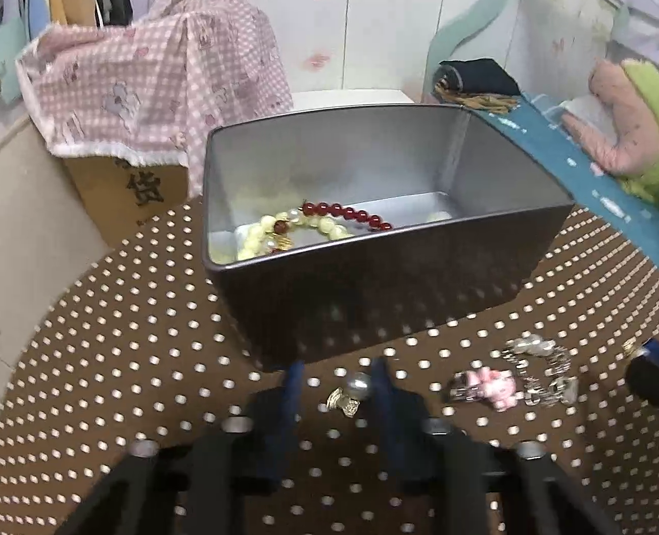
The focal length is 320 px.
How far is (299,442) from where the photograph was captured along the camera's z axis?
0.357 ft

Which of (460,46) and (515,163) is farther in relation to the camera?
(460,46)

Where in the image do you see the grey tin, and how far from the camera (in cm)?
[390,297], 10.9 cm

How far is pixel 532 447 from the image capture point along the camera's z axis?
0.193 ft

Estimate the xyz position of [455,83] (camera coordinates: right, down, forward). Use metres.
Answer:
(0.487, -0.736, 1.023)

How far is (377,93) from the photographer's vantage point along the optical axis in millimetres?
1216

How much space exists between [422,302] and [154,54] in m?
0.633

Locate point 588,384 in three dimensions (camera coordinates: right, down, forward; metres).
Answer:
(0.135, 0.059, 0.115)

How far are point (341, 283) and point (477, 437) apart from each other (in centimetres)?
8.7

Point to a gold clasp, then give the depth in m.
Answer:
[358, 386], 0.115 m

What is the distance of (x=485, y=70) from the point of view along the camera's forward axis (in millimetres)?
1011

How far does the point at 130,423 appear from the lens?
4.28 inches

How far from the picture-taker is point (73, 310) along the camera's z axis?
147 millimetres

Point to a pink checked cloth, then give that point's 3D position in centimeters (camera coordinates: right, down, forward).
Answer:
(154, 83), at (-33.1, -35.3, 45.6)

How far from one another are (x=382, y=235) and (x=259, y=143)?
9.5 cm

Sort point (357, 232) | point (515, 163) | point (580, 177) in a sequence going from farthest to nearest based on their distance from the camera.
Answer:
1. point (580, 177)
2. point (357, 232)
3. point (515, 163)

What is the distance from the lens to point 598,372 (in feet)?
0.387

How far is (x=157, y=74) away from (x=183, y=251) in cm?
50.8

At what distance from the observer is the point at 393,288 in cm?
10.5

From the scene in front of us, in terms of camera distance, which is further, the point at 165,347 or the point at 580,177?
the point at 580,177
